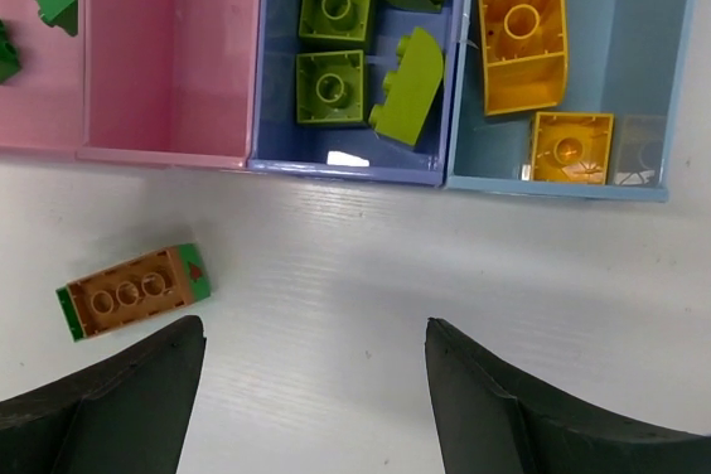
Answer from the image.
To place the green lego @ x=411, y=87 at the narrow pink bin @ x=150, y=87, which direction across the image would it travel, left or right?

left

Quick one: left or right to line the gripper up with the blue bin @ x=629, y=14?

right

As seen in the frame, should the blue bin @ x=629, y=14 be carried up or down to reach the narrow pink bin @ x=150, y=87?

down

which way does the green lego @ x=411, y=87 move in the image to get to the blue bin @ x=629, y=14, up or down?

up

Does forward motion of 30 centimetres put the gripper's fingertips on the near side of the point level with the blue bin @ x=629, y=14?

no

